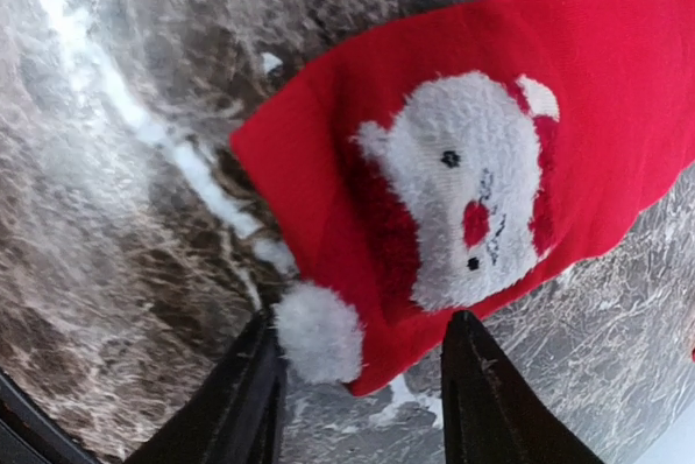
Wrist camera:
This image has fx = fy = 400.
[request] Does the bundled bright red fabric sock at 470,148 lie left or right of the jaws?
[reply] Right
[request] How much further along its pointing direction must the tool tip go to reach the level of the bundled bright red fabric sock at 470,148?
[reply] 1.8 cm
